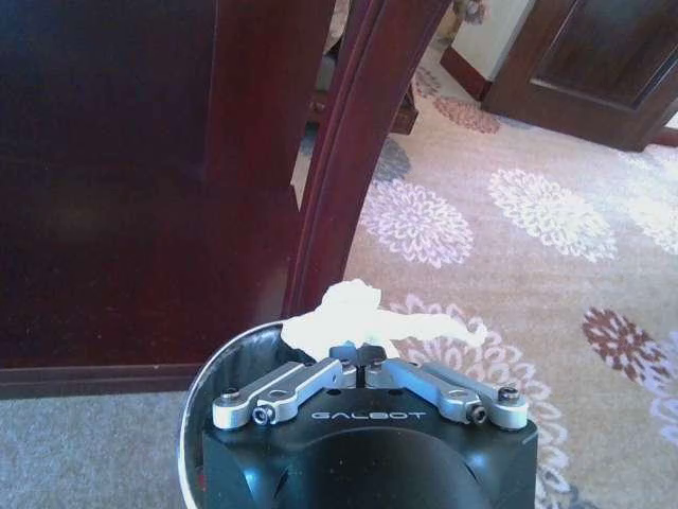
<question>What's the range from the camera to point <86, 464>, in inches? Number only.</question>
<answer>19.0</answer>
<question>What distance is point <216, 235> from the camera at, in inches? Number only.</question>
<answer>28.1</answer>
<question>Given 18in, is point <395, 270> nearer the camera than that? True or false?</question>
<answer>false</answer>
<question>What's the camera depth reading for point <29, 456>, in inches? Number only.</question>
<answer>18.8</answer>
<question>Let me know the depth of point <560, 83>. Report lengths in inches. Number only.</question>
<answer>66.0</answer>
<question>For the log: distance between point <560, 83> and point <21, 287>, in inches? Number only.</question>
<answer>74.9</answer>
